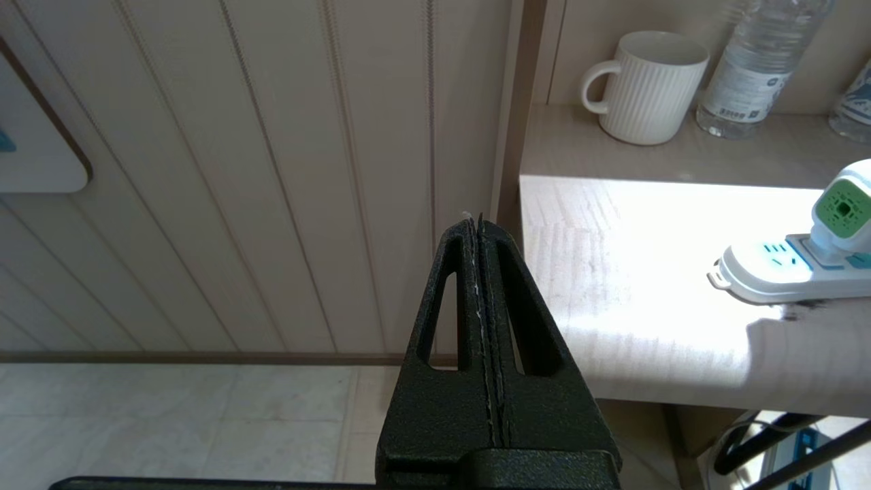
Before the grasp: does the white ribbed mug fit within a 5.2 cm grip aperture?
no
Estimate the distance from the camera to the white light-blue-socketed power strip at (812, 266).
34 cm
